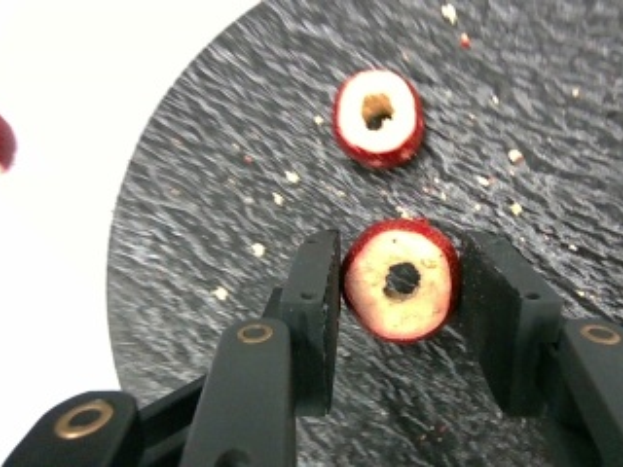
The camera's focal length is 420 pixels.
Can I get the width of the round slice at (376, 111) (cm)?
2.7 cm
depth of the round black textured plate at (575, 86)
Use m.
0.128 m
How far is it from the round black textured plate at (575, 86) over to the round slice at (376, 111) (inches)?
2.4 in
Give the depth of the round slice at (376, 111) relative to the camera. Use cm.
13.6 cm
